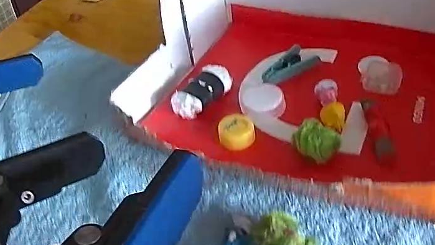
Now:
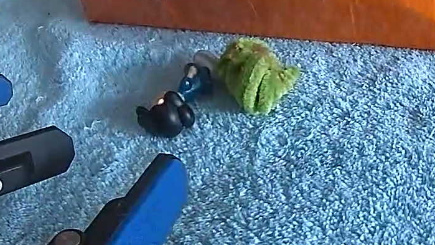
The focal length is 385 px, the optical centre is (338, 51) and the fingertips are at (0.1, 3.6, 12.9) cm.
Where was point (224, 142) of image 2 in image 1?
out of view
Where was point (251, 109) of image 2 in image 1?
out of view
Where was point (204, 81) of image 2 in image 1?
[242, 240]
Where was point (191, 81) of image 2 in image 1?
[232, 242]
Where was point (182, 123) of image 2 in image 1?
out of view
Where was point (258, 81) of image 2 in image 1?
out of view
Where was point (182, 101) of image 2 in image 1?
out of view
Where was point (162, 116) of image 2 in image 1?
out of view
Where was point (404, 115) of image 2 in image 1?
out of view
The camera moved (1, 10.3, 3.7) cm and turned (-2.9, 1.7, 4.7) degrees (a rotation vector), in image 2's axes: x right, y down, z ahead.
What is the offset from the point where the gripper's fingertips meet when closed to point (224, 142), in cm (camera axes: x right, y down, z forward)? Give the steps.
Match in image 1: out of view, so can't triangulate
Estimated depth ~ 17.3 cm
Right of the camera ~ -5.4 cm
Down from the camera ~ 4.3 cm
From the fingertips = (right, down, depth) - fingertips = (-5.4, 4.3, 17.3) - (0.1, 3.6, 12.9) = (-5.5, 0.7, 4.4) cm
Between the fingers? no
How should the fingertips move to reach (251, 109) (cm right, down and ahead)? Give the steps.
Match in image 1: out of view, so can't triangulate
Estimated depth ~ 17.6 cm
Right of the camera = (x - centre x) * depth / focal length = (251 - 338) * 17.6 / 385 = -4.0 cm
Down from the camera = (y - centre y) * depth / focal length = (109 - 51) * 17.6 / 385 = 2.7 cm
From the fingertips = (right, down, depth) - fingertips = (-4.0, 2.7, 17.6) - (0.1, 3.6, 12.9) = (-4.1, -0.9, 4.7) cm
Between the fingers? no
